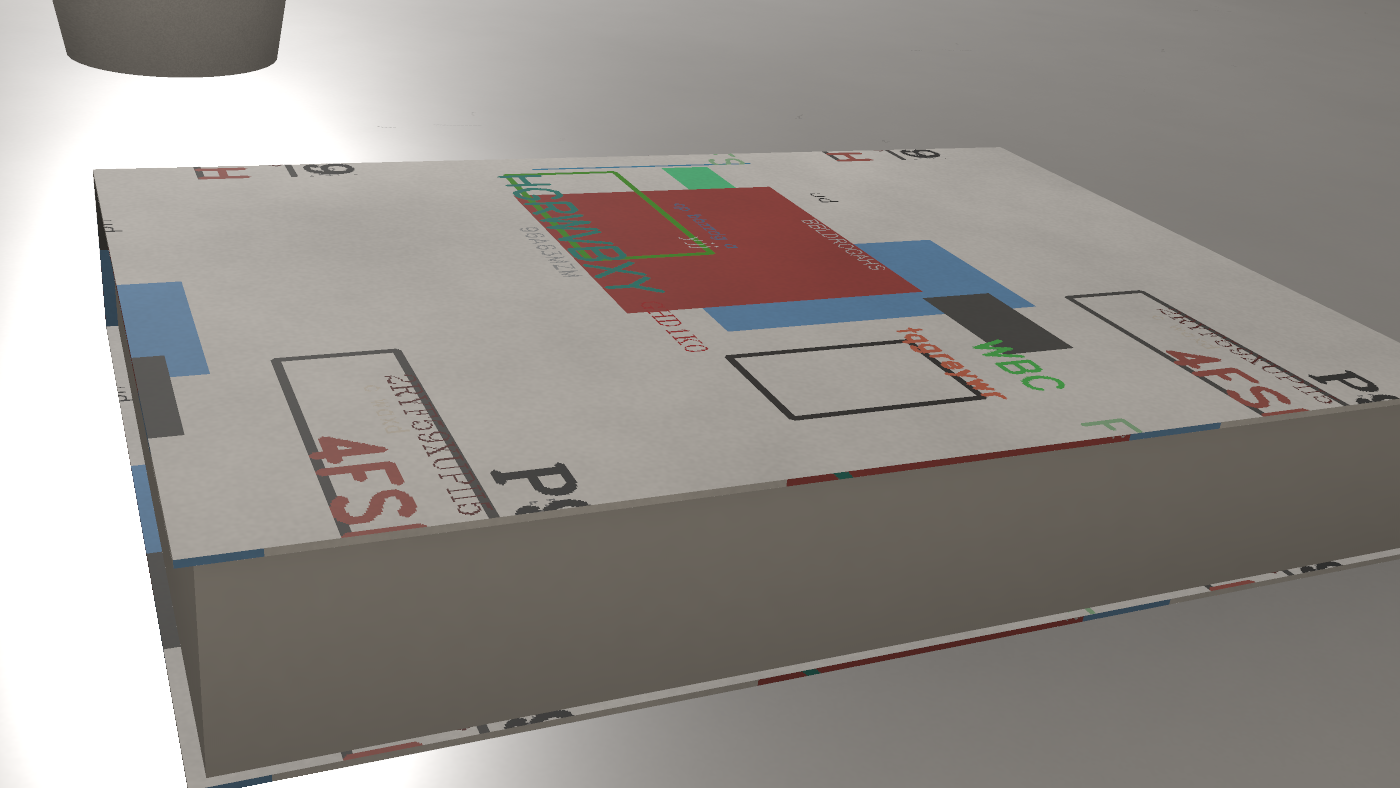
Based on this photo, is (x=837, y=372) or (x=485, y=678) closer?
(x=485, y=678)

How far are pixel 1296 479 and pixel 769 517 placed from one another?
0.090 metres

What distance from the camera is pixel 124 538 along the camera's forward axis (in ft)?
0.647

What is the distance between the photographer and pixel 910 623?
0.623ft

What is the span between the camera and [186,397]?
0.563ft

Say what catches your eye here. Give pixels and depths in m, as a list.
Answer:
- book (688, 431): 0.177 m

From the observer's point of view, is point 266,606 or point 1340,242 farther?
point 1340,242

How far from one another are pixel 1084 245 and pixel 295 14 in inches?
14.08

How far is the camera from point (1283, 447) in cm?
20.7

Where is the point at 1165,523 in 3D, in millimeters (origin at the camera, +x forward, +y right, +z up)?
(203, 67, -19)

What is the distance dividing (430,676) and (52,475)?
8.4cm

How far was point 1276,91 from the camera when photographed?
0.577 metres

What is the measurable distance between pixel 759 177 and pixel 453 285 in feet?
0.290

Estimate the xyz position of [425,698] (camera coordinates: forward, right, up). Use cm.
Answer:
(16.2, -3.1, -3.5)

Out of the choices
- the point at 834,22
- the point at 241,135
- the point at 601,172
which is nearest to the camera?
the point at 601,172

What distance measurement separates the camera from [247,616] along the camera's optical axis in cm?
14.8

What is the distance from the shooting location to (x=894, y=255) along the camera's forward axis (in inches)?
9.72

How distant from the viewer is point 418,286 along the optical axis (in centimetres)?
21.2
